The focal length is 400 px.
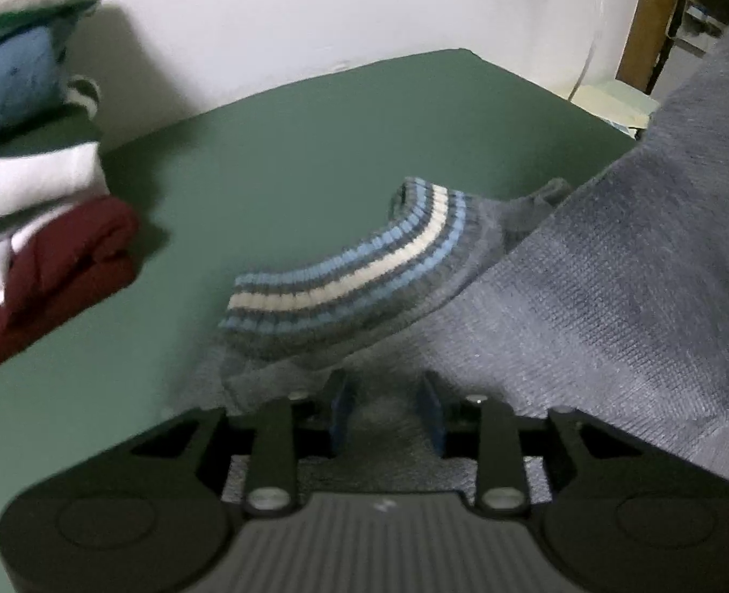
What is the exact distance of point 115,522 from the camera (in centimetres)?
4.9

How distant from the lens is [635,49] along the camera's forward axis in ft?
3.072

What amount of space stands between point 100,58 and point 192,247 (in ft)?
0.722

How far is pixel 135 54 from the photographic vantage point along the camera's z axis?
0.270 metres

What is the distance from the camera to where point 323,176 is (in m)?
0.279

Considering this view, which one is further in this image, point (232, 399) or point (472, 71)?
point (472, 71)

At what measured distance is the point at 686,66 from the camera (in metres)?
1.464

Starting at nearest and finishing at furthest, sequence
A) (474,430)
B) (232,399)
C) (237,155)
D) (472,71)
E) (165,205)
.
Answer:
(474,430) < (232,399) < (165,205) < (237,155) < (472,71)

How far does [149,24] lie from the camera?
260mm

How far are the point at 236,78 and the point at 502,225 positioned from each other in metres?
0.313

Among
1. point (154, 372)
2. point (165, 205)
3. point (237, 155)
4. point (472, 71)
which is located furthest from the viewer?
point (472, 71)

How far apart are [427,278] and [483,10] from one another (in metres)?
0.548

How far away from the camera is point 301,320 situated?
0.181 meters

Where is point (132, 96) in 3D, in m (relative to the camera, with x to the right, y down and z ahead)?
(-0.221, -0.184, 0.297)

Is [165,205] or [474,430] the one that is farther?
[165,205]

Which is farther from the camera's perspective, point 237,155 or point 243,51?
point 243,51

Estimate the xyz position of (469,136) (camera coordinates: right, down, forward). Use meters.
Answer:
(0.092, -0.142, 0.328)

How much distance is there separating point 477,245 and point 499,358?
7.9 centimetres

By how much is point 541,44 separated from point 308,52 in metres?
0.536

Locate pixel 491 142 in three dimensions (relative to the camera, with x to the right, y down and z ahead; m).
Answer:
(0.111, -0.136, 0.324)

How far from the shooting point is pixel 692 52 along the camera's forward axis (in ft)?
4.521

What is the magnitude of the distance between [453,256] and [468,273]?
0.013 m

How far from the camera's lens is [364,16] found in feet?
1.300
